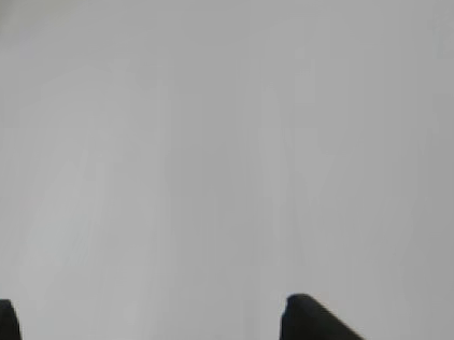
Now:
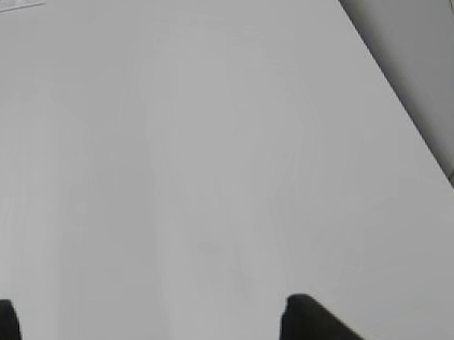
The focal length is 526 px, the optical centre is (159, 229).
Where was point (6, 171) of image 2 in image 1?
[93, 141]
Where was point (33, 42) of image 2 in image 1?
[138, 14]
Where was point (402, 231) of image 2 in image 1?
out of view
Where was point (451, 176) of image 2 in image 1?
out of view
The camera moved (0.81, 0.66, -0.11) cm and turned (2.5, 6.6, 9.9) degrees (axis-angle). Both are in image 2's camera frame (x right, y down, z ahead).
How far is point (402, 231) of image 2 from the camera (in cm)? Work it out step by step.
Same point in image 1: out of view, so can't triangulate
Depth by eye ≈ 35.2 cm
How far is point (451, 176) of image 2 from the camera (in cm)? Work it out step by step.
Same point in image 1: out of view, so can't triangulate
Depth by eye ≈ 41.4 cm
